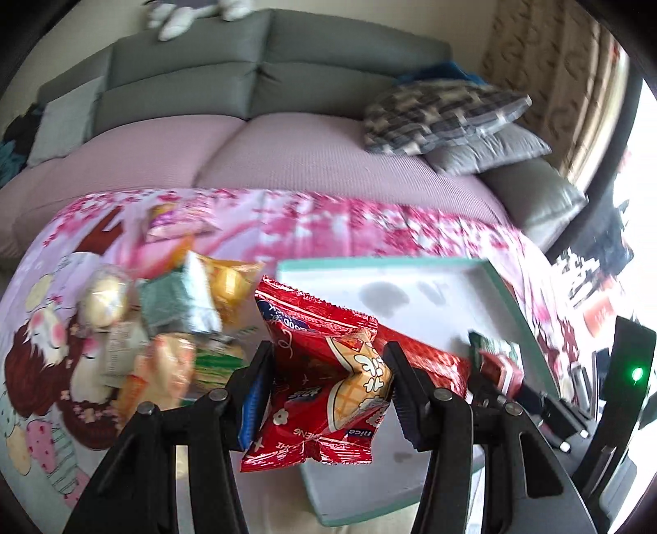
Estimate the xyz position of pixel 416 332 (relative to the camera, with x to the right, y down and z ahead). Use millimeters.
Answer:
(94, 52, 250)

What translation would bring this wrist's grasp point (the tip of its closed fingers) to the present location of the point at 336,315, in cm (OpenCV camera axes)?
(0.4, -2.1, -2.1)

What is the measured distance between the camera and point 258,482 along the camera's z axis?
14.1cm

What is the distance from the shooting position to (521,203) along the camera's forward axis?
1.609ft

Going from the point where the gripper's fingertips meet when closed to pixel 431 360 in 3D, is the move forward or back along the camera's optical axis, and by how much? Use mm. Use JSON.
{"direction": "forward", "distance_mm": 86}

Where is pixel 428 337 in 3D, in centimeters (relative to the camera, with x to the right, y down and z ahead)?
(10.7, 5.8, 24.8)

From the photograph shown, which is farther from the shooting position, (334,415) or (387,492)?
(387,492)

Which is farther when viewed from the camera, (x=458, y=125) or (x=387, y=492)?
(x=458, y=125)

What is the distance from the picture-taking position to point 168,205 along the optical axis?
26.2cm

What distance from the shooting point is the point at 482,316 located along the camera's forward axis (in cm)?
27.8

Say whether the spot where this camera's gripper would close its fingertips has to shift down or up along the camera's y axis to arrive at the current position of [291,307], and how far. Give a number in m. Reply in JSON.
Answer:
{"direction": "up", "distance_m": 0.025}

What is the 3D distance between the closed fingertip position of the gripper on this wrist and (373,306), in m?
0.140

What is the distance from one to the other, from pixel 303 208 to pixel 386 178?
20.5 centimetres

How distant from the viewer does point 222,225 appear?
1.005ft

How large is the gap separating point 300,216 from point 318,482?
31.5cm

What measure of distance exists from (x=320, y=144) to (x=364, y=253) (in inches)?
13.29

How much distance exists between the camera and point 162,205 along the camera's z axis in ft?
0.857

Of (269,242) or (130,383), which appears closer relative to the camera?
(130,383)

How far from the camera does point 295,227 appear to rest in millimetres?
326

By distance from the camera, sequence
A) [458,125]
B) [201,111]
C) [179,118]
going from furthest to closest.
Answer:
[201,111]
[179,118]
[458,125]

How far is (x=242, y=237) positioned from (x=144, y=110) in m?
0.896

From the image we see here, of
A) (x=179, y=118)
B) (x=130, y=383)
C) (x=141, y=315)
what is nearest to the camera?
(x=130, y=383)

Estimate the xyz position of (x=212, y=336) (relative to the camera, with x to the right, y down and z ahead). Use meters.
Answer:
(-0.097, 0.045, 0.193)

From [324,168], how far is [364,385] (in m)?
0.437

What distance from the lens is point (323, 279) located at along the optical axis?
0.879 feet

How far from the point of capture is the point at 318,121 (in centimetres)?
64.7

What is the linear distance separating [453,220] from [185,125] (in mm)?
790
